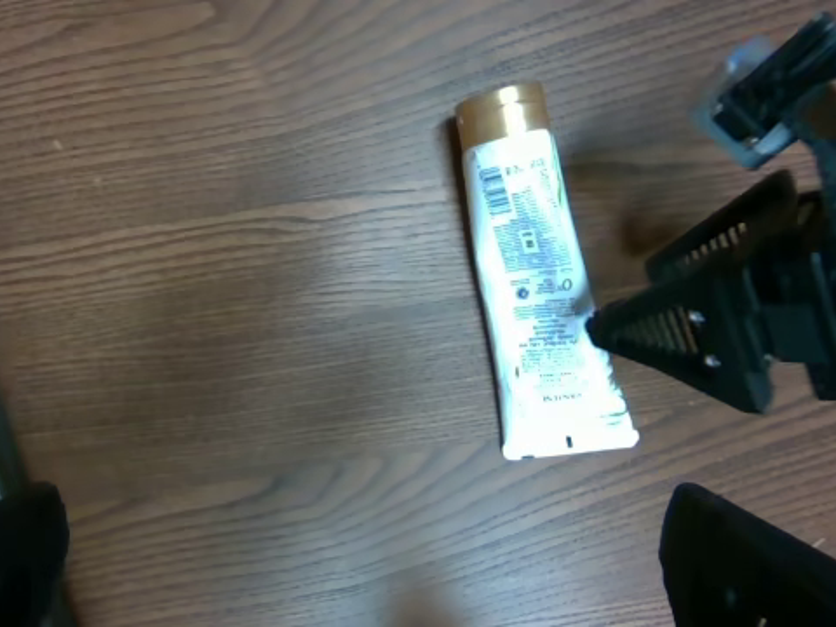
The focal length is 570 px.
Input: Estimate the camera's range to the gold cap @ (504, 112). No need to be exact.
Output: 293 mm
Input: How far should the jaws open to grab the gold cap @ (504, 112)? No need to be exact.
Output: 24 mm
Input: What's the overall length of the gold cap @ (504, 112)? No need to be exact.
Output: 46 mm
